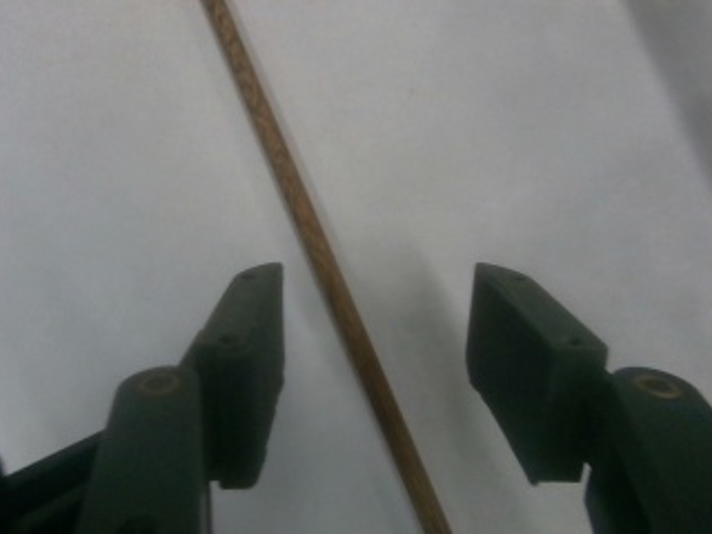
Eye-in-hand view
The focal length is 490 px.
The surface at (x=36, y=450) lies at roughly 12.7 cm from the camera.
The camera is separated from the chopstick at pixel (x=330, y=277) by 12.8 cm.
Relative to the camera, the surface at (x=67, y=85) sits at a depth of 12.4 cm.
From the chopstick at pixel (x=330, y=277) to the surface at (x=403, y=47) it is 6.3 cm.
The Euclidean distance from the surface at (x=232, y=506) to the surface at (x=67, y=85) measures 12.1 cm.
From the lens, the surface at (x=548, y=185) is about 12.9 cm away.
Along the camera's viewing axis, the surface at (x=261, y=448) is 7.7 cm out.
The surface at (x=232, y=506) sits 12.9 cm from the camera.
